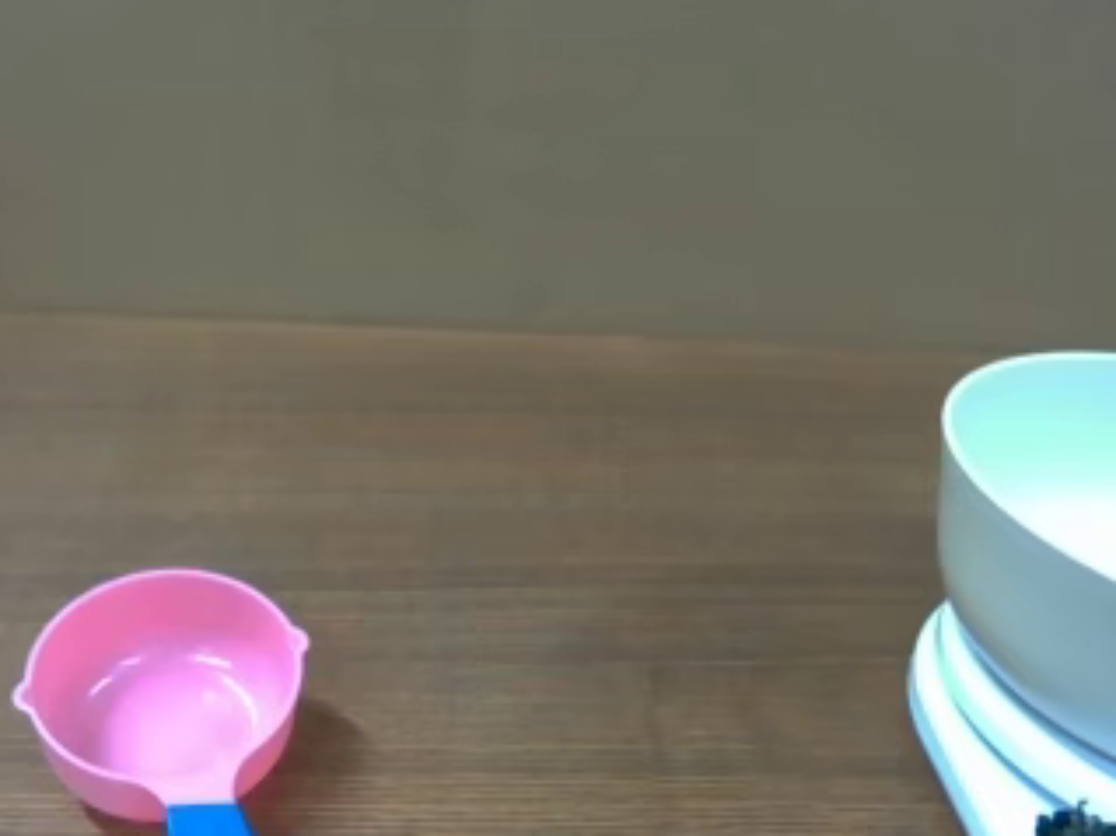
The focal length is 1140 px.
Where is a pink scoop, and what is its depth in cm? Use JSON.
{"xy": [155, 694], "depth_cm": 34.3}
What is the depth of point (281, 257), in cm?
60.2
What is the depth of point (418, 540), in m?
0.444
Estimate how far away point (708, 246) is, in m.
0.611
